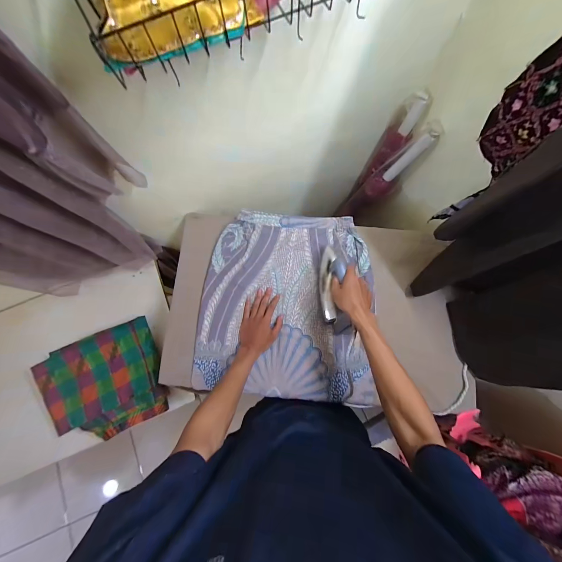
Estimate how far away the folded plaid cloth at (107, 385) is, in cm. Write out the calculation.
Edge pixels: (45, 406), (160, 357)
Physical span ≈ 35.6 cm
Span in the image = √((160 − 45)² + (406 − 357)²) = 125 px
Focal length ≈ 250 px
Depth = focal length × physical span ÷ span in the image = 250 × 35.6 ÷ 125 = 71.2 cm
